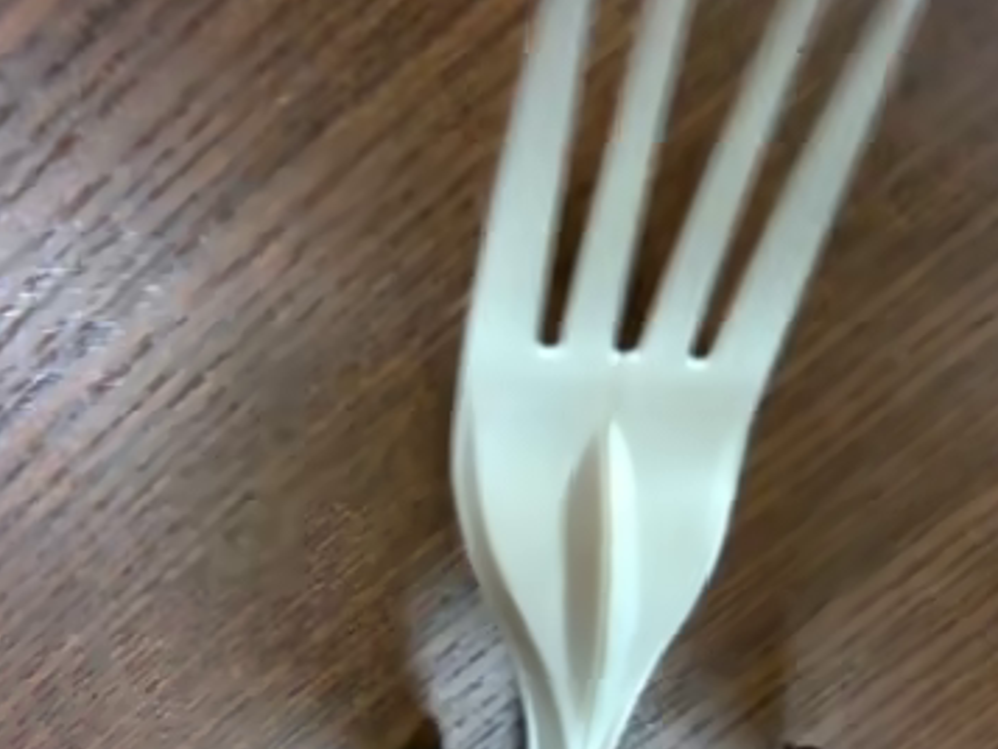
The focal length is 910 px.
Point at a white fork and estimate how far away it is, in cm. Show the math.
Position in the image: (596, 496)
Edge pixels: (459, 383), (735, 482)
Span in the image = √((735 − 459)² + (482 − 383)²) = 293 px
Physical span ≈ 2.6 cm
Depth = focal length × physical span / span in the image = 910 × 2.6 / 293 = 8.1 cm
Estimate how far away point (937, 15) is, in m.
0.073
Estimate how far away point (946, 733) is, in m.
0.106
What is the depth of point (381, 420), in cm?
7.9
